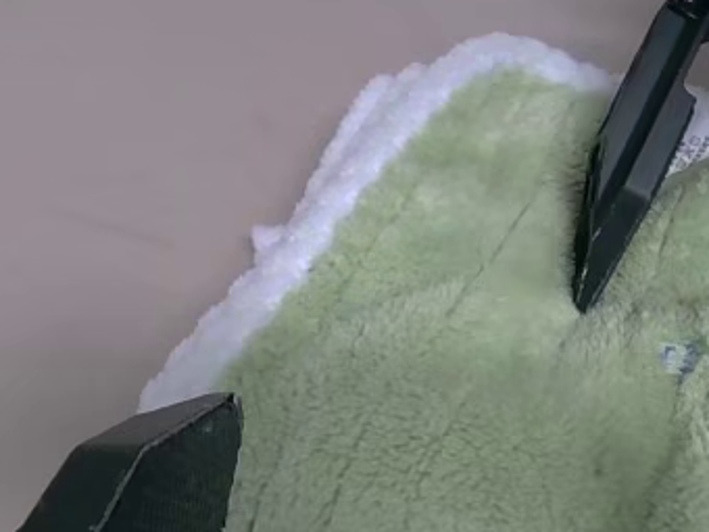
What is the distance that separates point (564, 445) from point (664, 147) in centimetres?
6.5

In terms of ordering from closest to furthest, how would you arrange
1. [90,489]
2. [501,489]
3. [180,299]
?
[90,489] → [501,489] → [180,299]

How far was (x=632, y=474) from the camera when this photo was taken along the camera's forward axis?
0.134 meters

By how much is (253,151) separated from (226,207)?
2.1 centimetres

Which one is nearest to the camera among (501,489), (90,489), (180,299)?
(90,489)

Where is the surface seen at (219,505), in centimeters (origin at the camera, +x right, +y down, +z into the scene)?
(-1.6, 2.9, 9.8)

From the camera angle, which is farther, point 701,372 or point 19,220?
point 19,220

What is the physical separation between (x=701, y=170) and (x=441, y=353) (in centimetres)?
7.3

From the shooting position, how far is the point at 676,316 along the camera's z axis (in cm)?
15.4

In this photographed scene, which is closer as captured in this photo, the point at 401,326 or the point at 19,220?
the point at 401,326

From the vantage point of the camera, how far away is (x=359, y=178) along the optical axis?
0.587ft

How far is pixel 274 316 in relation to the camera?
160 millimetres

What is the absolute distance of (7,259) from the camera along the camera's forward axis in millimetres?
202

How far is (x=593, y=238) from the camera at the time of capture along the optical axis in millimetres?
158

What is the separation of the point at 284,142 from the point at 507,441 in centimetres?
11.0

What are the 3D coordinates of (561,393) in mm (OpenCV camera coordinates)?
(37, 23, 144)

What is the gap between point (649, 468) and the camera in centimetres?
13.4

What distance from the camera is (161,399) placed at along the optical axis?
0.518 feet

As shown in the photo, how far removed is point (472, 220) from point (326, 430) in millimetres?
57

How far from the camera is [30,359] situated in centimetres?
18.1

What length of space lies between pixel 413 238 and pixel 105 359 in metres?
0.069

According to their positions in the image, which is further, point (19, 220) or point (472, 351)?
point (19, 220)

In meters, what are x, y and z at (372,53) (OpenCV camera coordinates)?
(0.006, -0.060, 0.241)
